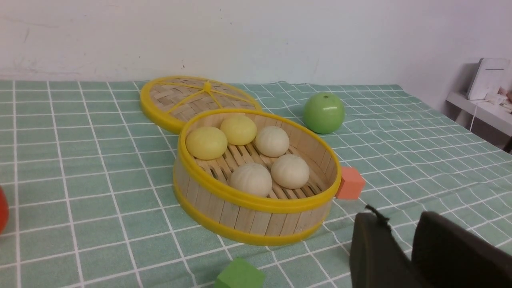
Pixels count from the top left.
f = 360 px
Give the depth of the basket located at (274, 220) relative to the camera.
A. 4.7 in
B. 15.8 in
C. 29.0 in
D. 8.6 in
B
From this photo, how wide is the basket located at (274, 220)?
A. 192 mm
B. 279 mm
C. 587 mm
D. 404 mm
A
